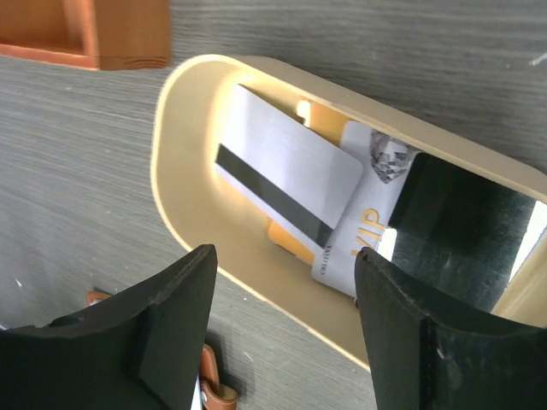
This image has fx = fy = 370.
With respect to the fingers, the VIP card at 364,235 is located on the right.
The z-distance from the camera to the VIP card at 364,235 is 0.175 m.
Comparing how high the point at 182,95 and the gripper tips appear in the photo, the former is higher.
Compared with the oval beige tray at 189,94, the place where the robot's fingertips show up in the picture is lower.
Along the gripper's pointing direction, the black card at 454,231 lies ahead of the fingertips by 0.009 m.
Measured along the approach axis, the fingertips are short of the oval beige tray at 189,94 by 0.074 m.
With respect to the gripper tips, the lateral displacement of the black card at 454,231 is 0.071 m right.
